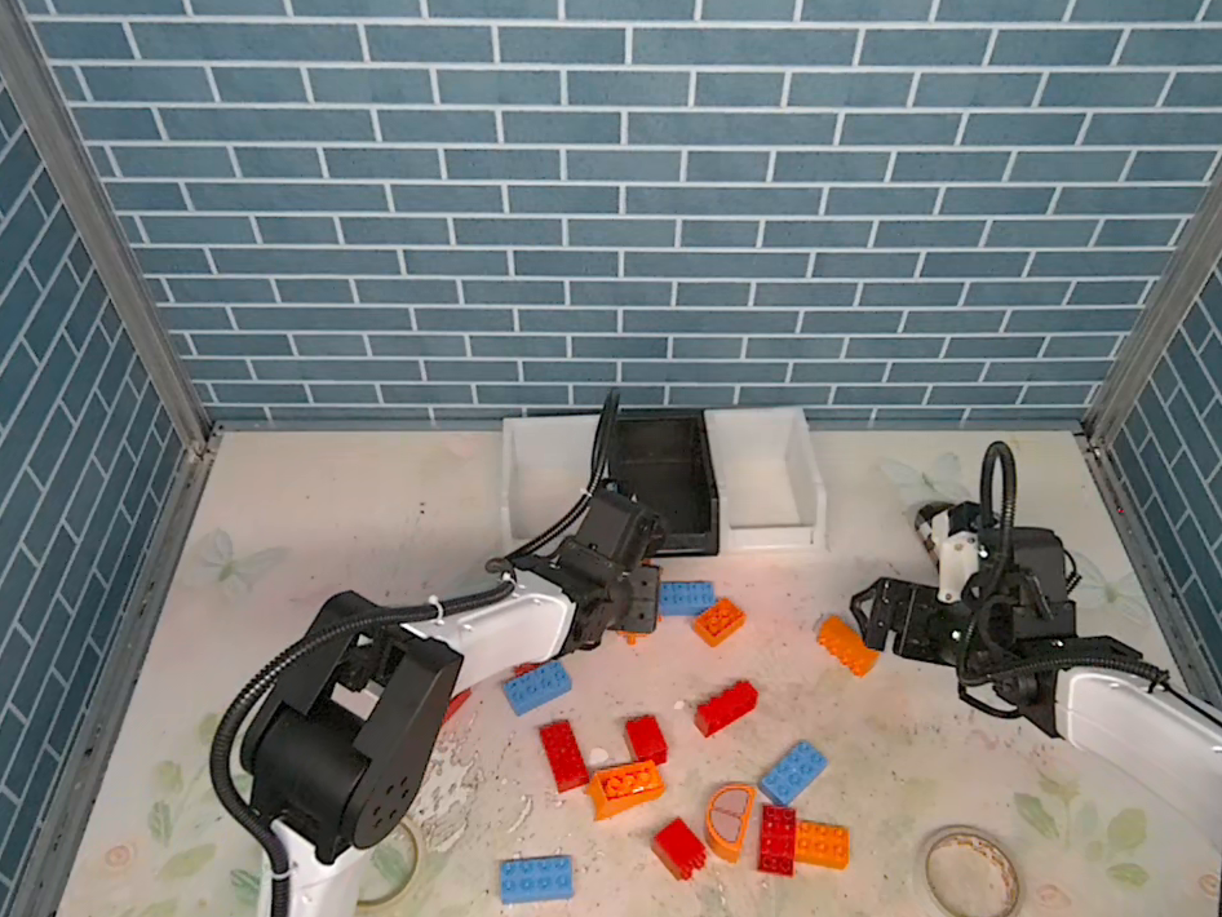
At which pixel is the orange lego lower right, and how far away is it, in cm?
(826, 844), 87.0 cm
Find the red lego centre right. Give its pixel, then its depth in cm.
(730, 707), 96.3 cm
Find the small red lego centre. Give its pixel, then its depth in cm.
(643, 736), 93.4 cm
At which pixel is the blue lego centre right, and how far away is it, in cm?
(804, 762), 92.8 cm
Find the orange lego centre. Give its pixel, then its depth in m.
(614, 791), 0.895 m
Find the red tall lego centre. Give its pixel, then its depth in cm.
(562, 752), 92.9 cm
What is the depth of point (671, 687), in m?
0.99
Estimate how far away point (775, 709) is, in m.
0.98
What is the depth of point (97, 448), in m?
1.04
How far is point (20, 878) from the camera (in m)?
0.91
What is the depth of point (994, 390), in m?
1.23
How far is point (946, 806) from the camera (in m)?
0.92
